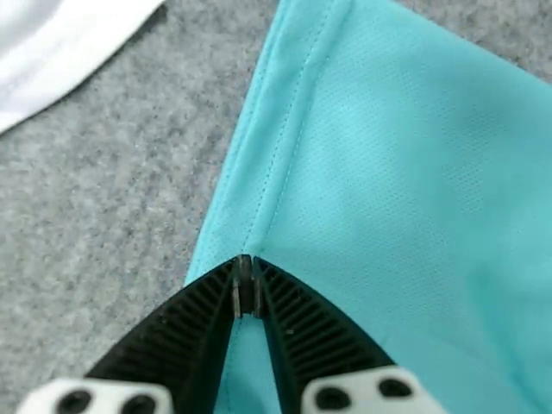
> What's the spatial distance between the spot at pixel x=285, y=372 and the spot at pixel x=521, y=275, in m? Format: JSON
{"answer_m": 0.101}
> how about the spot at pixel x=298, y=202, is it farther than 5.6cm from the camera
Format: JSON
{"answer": true}
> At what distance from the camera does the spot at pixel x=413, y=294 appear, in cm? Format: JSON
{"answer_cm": 13.8}
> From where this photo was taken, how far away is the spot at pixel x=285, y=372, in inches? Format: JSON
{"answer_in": 3.3}
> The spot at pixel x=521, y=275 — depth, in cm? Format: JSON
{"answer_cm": 13.8}
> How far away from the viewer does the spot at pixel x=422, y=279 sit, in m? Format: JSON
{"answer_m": 0.138}
